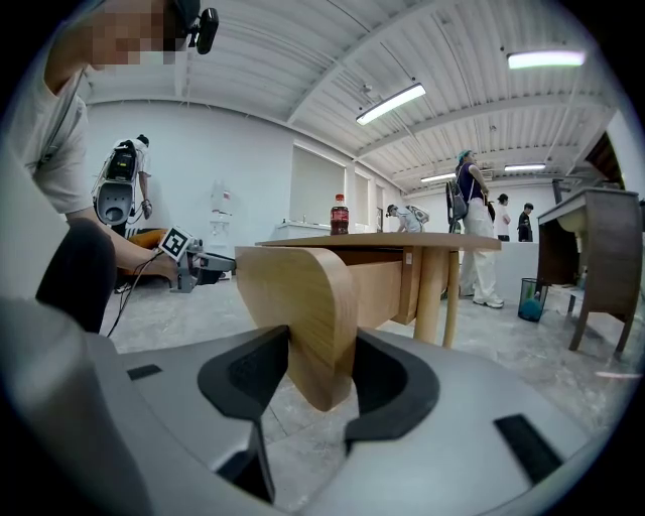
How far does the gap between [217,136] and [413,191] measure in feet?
20.267

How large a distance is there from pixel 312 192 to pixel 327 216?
60.5cm

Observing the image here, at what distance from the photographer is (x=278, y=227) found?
238.9 cm

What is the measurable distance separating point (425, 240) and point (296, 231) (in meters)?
2.099

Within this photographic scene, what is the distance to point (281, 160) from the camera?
8.073 feet

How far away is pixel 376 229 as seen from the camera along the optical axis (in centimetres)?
453.5

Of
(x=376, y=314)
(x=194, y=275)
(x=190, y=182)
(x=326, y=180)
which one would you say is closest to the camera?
(x=376, y=314)

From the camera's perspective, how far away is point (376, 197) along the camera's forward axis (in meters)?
4.447

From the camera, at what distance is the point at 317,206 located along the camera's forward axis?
3.198 m

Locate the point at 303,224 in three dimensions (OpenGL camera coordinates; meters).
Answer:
(-0.257, 0.454, -2.226)

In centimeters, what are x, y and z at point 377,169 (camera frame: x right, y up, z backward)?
(166.3, 251.2, -401.2)

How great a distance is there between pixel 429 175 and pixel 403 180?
3.171 ft

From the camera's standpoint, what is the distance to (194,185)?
1657 mm

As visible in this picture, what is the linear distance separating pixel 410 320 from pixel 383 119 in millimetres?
3582

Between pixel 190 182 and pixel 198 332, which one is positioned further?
pixel 190 182

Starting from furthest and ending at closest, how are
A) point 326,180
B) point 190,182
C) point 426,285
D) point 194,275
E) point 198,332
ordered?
1. point 326,180
2. point 190,182
3. point 198,332
4. point 194,275
5. point 426,285

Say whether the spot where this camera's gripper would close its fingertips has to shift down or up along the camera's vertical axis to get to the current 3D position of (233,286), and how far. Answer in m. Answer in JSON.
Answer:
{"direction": "down", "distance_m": 0.295}

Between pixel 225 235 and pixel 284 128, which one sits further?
pixel 284 128

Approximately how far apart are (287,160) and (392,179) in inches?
143.12

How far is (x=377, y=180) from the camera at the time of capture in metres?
4.419

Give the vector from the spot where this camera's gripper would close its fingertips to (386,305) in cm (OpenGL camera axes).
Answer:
(7.6, -0.1, -4.2)

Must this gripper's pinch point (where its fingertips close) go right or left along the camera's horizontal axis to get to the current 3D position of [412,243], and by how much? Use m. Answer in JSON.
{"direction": "right", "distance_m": 0.110}

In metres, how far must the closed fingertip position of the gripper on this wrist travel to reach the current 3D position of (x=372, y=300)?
0.062

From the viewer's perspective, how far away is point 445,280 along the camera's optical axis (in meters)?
0.376

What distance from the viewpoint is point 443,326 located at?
28.88 inches

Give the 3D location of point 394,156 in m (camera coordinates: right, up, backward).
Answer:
(2.006, 2.681, -3.506)

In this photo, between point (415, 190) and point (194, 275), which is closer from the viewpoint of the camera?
point (194, 275)
